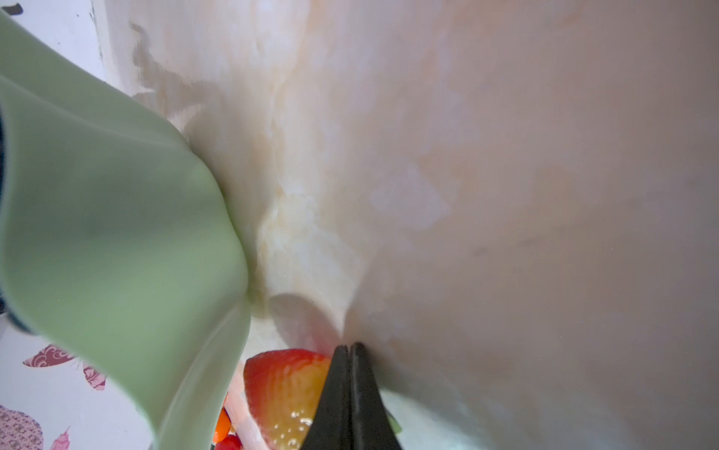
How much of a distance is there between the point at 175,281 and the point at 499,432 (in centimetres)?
10.5

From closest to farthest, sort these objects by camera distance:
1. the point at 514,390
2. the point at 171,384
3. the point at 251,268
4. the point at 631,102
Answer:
the point at 631,102 < the point at 514,390 < the point at 171,384 < the point at 251,268

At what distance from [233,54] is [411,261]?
0.092 meters

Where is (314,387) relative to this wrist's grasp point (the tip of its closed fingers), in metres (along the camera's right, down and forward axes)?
(-0.012, 0.011, 0.000)

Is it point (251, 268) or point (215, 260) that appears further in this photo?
point (251, 268)

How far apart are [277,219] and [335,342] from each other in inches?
2.12

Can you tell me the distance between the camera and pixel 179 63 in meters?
0.127

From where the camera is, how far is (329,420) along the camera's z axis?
61mm

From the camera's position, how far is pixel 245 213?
12.6 centimetres

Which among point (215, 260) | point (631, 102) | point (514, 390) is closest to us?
point (631, 102)

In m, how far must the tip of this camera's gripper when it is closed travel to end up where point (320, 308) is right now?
0.020

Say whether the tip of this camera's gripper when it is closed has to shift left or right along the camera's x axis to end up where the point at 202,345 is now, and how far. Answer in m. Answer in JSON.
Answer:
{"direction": "left", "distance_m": 0.055}

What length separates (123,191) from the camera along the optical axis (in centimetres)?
8.0

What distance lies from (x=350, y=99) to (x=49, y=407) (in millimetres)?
1007

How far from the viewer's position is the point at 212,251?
109mm

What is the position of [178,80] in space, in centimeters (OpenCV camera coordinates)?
(-9.0, -6.6, 13.4)

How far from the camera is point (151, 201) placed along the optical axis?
0.088m

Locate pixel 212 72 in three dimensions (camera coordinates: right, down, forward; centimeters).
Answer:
(-5.8, -5.6, 10.7)

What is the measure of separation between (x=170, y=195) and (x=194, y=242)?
0.062 ft

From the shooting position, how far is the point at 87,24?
26.2cm

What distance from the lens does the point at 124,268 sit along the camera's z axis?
7.4 cm

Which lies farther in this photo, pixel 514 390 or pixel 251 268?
pixel 251 268

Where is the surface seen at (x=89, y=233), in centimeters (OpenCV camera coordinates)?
(-7.0, 0.5, 6.8)

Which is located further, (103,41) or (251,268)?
(103,41)

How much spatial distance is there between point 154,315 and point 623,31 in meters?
0.117

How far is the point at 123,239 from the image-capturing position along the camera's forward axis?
0.076 metres

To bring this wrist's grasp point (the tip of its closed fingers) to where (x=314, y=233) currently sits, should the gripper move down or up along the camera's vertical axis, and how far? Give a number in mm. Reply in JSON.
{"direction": "up", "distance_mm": 44}
